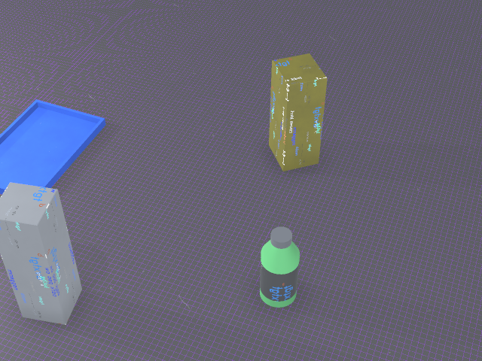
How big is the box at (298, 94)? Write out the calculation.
True size ≈ 20.3 cm
Edges: (295, 167), (300, 55)
Apparent size = sqrt((300 - 295)^2 + (167 - 55)^2) = 112 px
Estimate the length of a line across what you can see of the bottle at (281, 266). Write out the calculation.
True size ≈ 5.4 cm
Edges: (261, 266), (298, 267)
Apparent size = sqrt((298 - 261)^2 + (267 - 266)^2) = 37 px
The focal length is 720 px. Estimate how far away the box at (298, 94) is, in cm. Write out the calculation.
Distance from the camera = focal length * true size / apparent size = 720 * 20.3 / 112 = 130.5 cm
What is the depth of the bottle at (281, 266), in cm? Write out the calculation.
Distance from the camera = focal length * true size / apparent size = 720 * 5.4 / 37 = 105.1 cm
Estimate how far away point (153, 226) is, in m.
1.189
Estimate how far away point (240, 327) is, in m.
1.045
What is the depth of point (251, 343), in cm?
102.5
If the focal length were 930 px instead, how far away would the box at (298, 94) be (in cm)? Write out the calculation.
Distance from the camera = focal length * true size / apparent size = 930 * 20.3 / 112 = 168.6 cm
